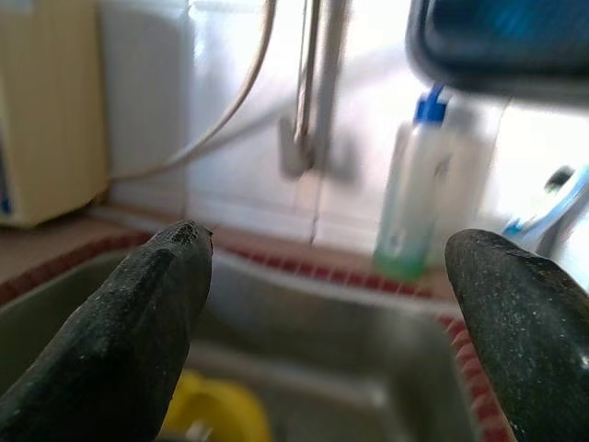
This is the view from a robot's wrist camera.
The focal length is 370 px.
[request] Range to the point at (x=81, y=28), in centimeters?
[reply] The z-distance from the camera to the point at (x=81, y=28) is 43.0 centimeters.
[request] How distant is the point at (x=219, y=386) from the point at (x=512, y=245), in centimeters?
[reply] Straight-line distance, the point at (x=512, y=245) to the point at (x=219, y=386): 35.0 centimeters.
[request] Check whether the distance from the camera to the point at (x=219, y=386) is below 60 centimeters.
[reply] Yes
